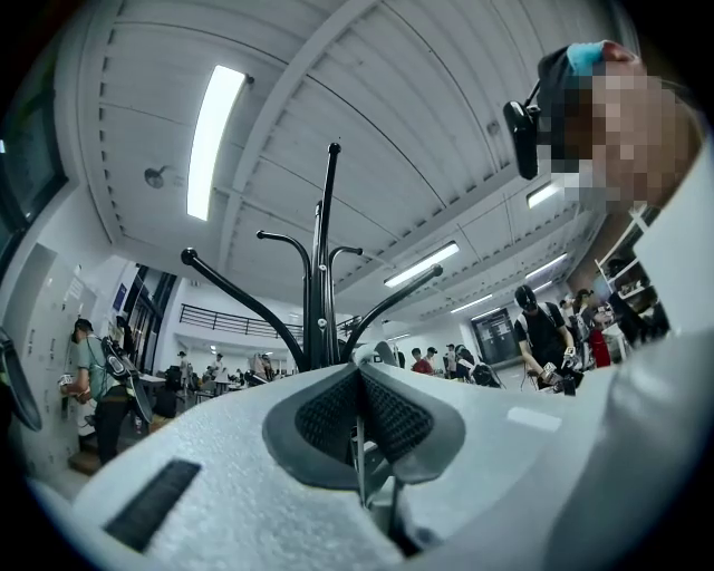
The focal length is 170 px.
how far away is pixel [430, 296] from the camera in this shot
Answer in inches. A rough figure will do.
145

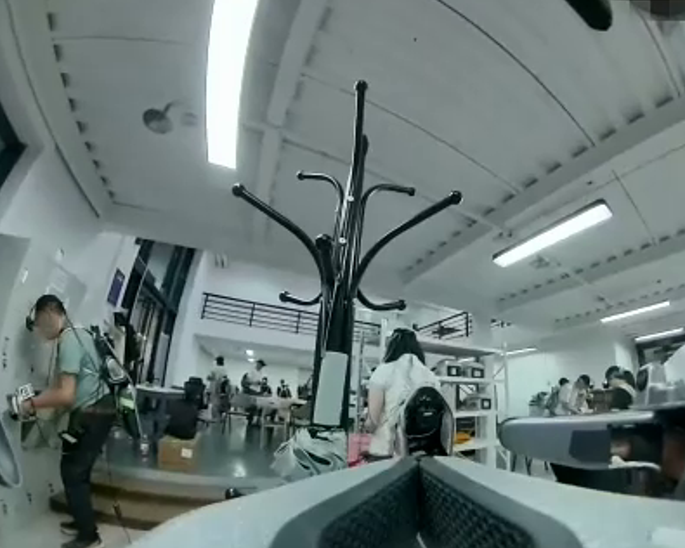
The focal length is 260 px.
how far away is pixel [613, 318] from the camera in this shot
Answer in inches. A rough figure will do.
111

